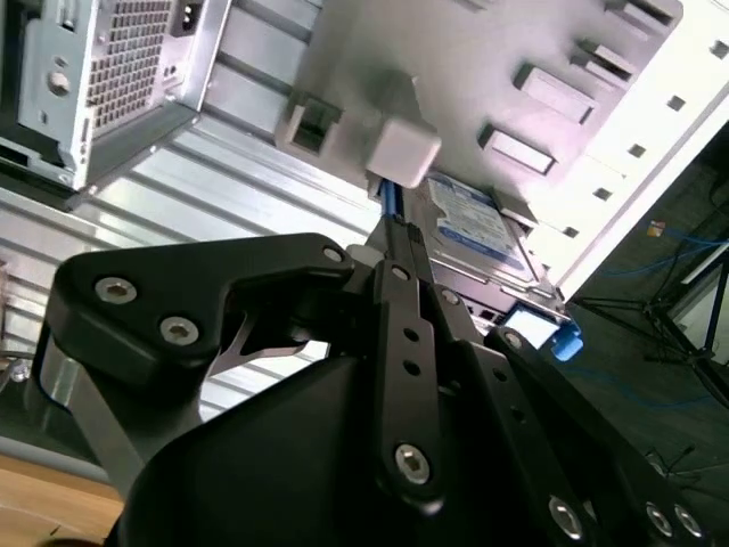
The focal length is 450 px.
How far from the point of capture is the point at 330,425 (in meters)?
0.07

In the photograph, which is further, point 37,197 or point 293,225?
point 293,225

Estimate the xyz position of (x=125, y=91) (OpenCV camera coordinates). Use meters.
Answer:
(-0.129, -0.097, 0.242)

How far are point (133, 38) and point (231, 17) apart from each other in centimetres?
10.6

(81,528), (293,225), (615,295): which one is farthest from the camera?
(615,295)

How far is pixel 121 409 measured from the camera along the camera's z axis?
0.07 meters

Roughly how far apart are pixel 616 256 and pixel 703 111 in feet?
3.55

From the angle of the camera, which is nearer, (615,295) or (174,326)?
(174,326)

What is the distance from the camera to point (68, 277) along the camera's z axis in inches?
2.86

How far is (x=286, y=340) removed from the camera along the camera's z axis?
0.11m

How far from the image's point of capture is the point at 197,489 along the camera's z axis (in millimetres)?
55

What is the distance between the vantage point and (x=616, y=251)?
1285 mm

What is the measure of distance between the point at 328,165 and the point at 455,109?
0.10 metres

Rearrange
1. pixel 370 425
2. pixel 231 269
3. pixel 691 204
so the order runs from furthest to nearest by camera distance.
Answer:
pixel 691 204, pixel 231 269, pixel 370 425

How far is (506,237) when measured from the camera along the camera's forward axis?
0.970 ft

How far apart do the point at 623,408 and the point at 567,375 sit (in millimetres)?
278

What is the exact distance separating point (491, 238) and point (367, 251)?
6.37 inches

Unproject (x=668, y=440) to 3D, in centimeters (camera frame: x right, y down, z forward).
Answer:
(114.4, 63.7, 167.4)

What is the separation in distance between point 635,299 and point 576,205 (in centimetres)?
118.8

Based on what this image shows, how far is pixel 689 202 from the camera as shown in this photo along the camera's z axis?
1198mm

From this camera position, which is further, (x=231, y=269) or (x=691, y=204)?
(x=691, y=204)

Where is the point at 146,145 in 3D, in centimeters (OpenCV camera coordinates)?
(-12.7, -7.4, 26.2)

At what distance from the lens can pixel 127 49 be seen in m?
0.22
